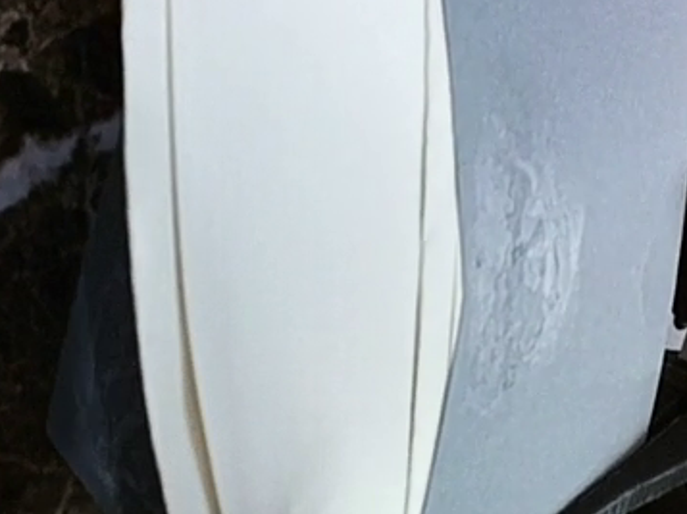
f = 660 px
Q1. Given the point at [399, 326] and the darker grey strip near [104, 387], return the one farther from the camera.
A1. The point at [399, 326] is more distant.

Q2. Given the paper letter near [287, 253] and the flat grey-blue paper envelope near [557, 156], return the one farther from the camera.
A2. The flat grey-blue paper envelope is more distant.

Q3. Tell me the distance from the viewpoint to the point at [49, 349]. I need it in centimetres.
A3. 9.1 centimetres.

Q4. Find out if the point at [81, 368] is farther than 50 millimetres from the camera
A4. Yes

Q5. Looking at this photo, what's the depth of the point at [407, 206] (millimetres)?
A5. Its depth is about 129 millimetres.

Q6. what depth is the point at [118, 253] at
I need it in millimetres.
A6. Around 99 millimetres.

